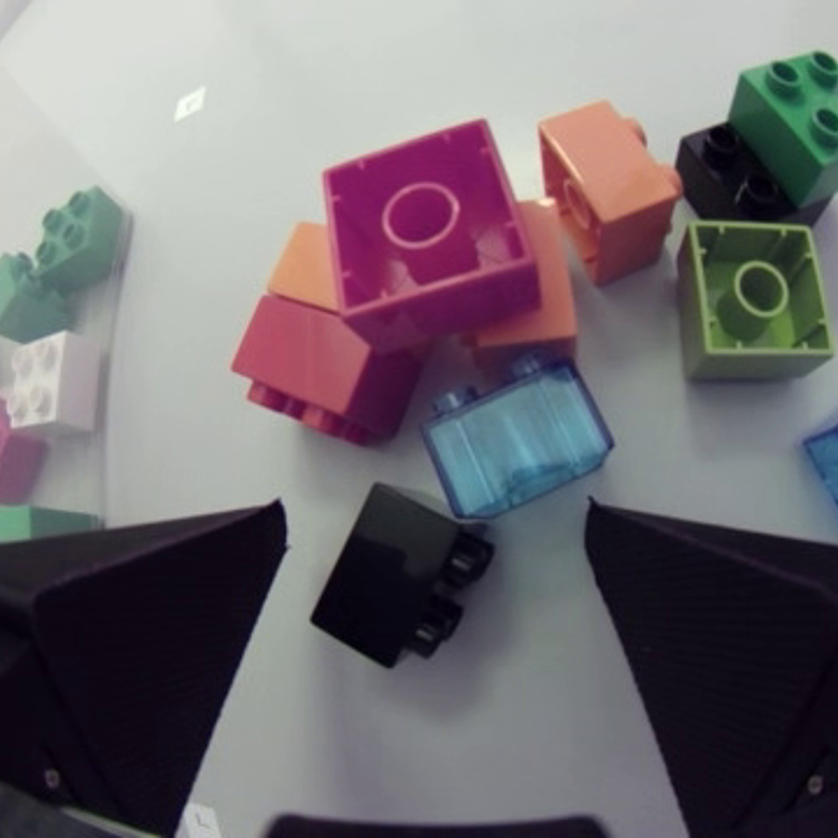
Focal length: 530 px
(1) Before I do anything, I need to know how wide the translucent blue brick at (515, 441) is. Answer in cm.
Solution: 2.1 cm
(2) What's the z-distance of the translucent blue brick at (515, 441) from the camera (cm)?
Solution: 9.5 cm
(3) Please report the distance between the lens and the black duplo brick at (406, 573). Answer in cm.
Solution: 9.1 cm
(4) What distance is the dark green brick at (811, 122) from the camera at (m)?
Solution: 0.083 m
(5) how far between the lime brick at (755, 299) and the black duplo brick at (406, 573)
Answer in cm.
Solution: 9.8 cm
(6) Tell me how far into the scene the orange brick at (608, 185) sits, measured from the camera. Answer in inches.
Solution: 4.0 in
